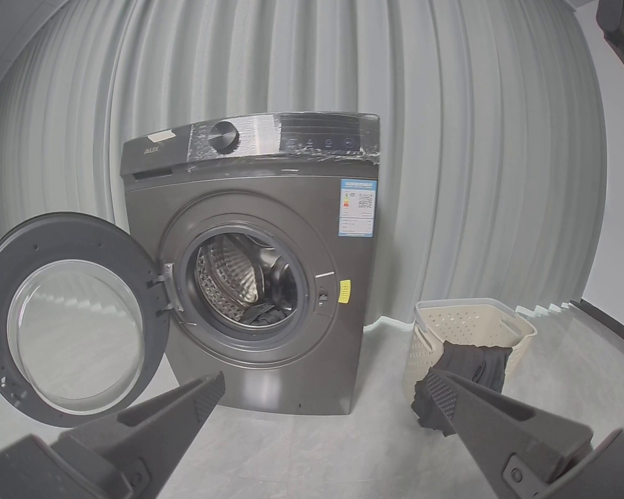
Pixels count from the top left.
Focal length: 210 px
Is the distance from the camera to pixel (x=444, y=277) smaller than the distance from the camera to pixel (x=465, y=362)? (yes/no)
No.
Is the distance from the camera to pixel (x=333, y=223) smaller than the distance from the camera to pixel (x=389, y=96)? (yes/no)
Yes.
Is the distance from the camera to pixel (x=216, y=175) smaller than the distance from the camera to pixel (x=503, y=139)? (yes/no)
Yes.
